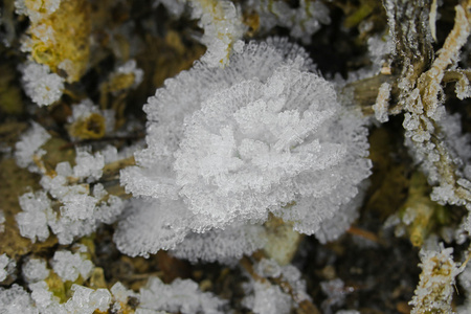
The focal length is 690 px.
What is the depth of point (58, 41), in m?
0.09
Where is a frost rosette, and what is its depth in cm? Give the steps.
Location: (247, 148)
Edges: (121, 179), (360, 118)
Apparent size = sqrt((360 - 121)^2 + (179 - 118)^2) = 247 px
True size ≈ 2.9 cm
Distance = focal length * true size / apparent size = 690 * 2.9 / 247 = 8.1 cm
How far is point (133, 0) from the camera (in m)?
0.10
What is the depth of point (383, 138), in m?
0.09
